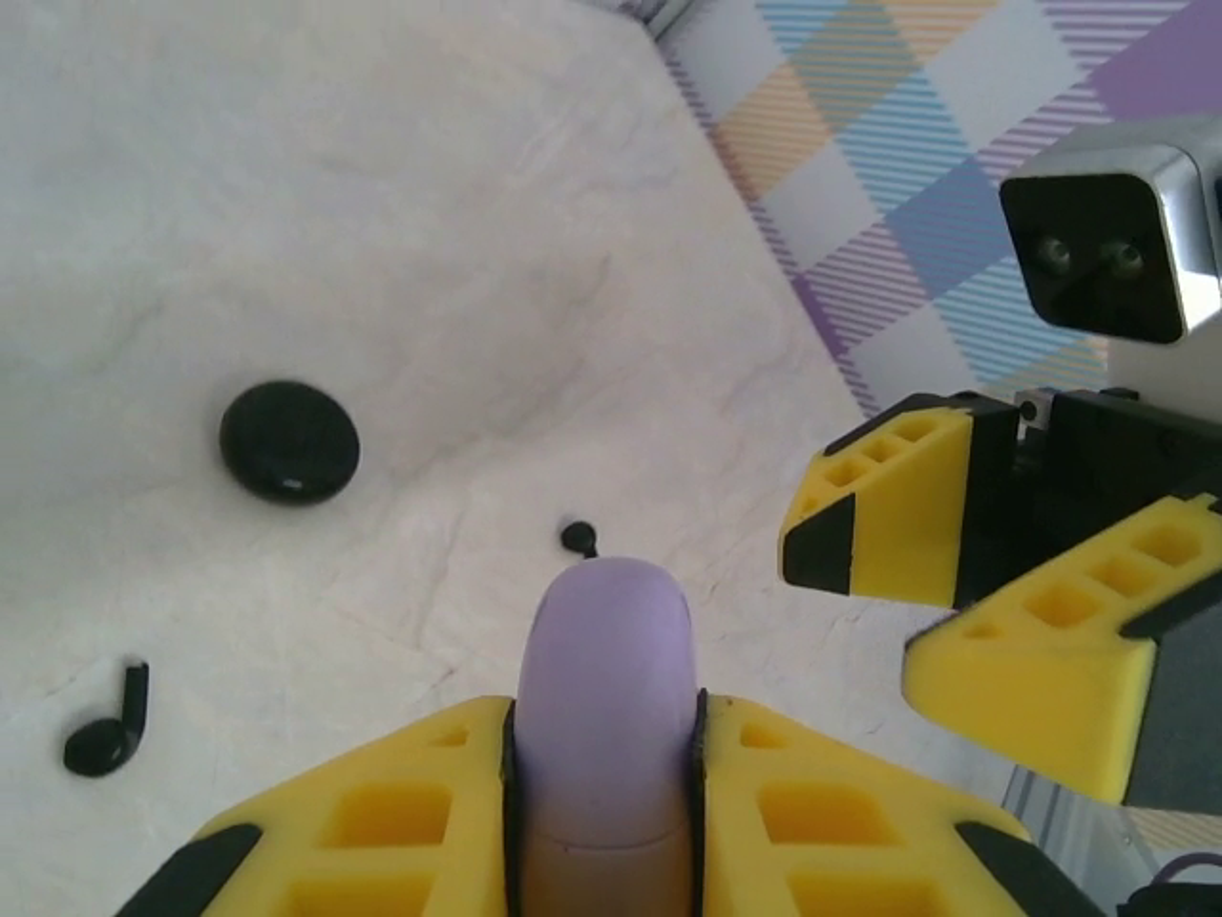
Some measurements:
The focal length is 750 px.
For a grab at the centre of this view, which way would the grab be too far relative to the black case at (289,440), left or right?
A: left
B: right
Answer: B
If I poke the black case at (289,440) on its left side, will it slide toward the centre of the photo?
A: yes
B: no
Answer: A
